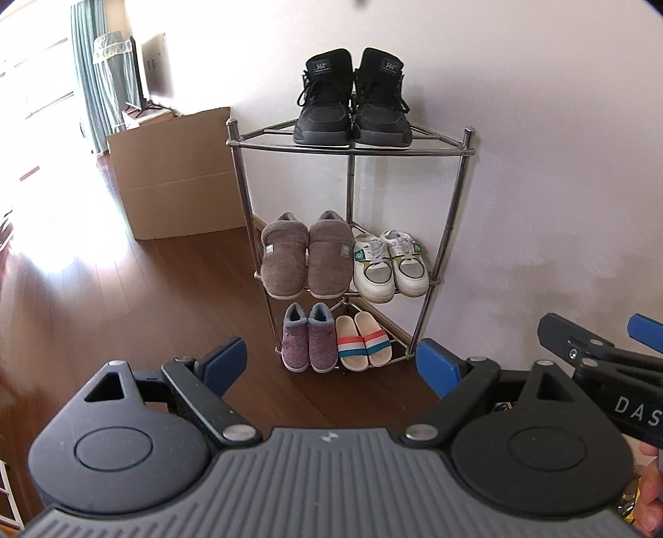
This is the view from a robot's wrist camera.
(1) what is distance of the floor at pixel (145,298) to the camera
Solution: 134.6cm
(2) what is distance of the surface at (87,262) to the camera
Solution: 155.0cm
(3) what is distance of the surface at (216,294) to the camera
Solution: 136.8cm
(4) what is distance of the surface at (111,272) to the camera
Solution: 148.1cm
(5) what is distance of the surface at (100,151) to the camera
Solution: 294.9cm
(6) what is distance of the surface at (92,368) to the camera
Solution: 104.7cm
